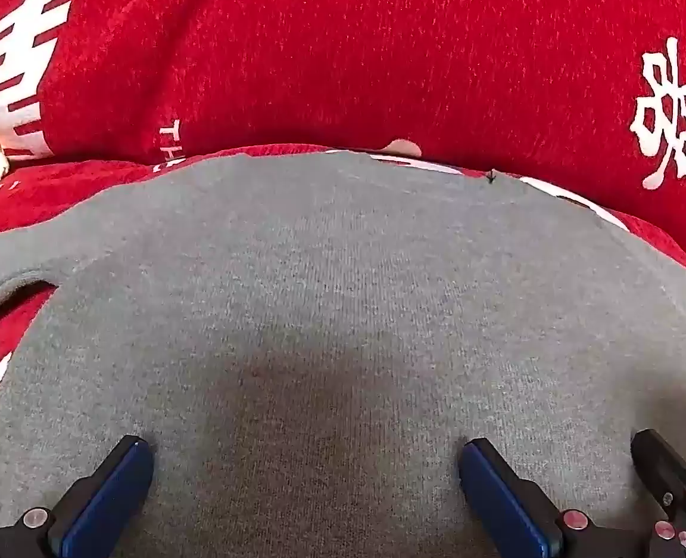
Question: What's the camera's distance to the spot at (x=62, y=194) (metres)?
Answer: 0.299 metres

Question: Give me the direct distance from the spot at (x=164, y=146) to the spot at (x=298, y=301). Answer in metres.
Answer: 0.331 metres

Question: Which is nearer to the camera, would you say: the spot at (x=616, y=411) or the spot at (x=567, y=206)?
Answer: The spot at (x=616, y=411)

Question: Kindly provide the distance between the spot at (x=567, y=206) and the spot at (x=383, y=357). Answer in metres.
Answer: 0.263 metres

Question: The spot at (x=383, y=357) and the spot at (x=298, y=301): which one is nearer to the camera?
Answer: The spot at (x=383, y=357)

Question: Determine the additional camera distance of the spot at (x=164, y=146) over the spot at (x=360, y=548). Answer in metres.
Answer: 0.292 metres

